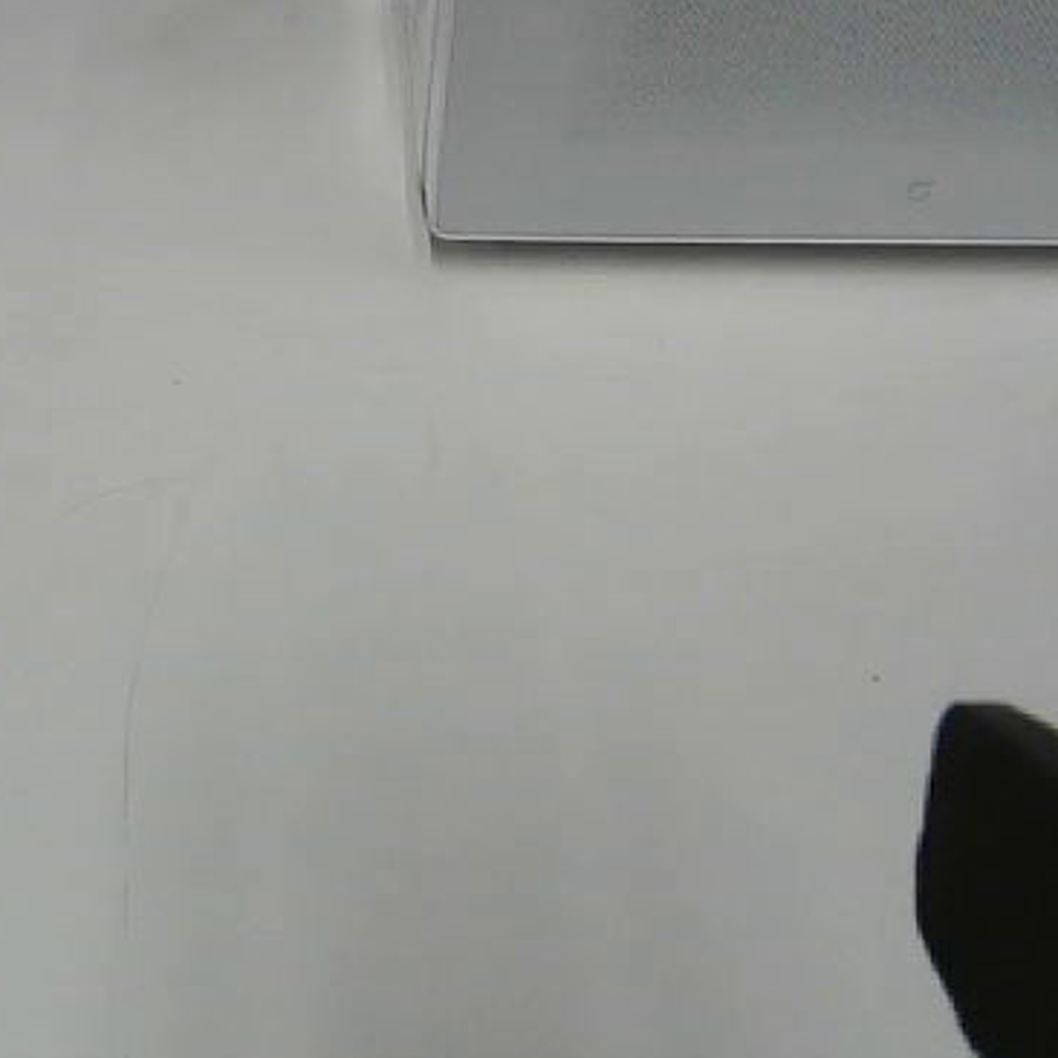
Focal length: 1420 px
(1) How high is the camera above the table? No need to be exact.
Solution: 36 centimeters
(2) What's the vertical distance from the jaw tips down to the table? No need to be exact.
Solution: 24 centimeters
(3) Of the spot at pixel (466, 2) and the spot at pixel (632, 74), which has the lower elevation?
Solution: the spot at pixel (632, 74)
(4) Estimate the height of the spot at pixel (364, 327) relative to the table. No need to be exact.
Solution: 0 centimeters
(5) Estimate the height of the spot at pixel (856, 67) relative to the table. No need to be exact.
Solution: 8 centimeters
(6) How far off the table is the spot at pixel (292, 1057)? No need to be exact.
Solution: 0 centimeters
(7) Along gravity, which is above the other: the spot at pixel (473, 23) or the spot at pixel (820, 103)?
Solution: the spot at pixel (473, 23)
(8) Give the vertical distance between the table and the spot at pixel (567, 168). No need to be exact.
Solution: 4 centimeters
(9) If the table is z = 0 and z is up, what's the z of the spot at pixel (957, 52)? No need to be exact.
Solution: 9 centimeters
